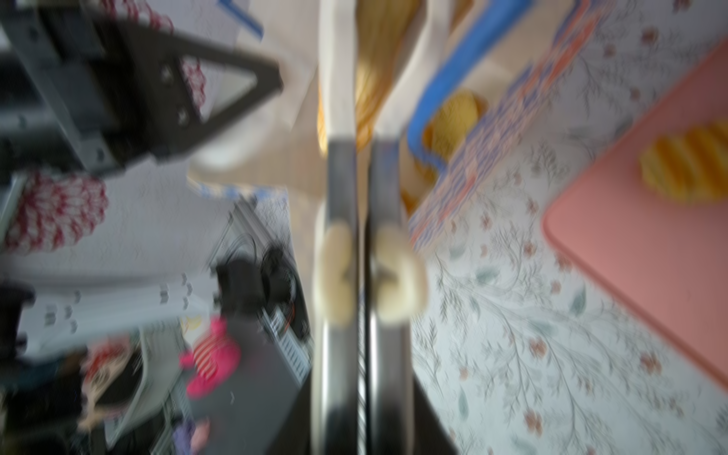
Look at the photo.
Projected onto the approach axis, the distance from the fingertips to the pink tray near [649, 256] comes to 14.5cm.
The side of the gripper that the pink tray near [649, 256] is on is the right.
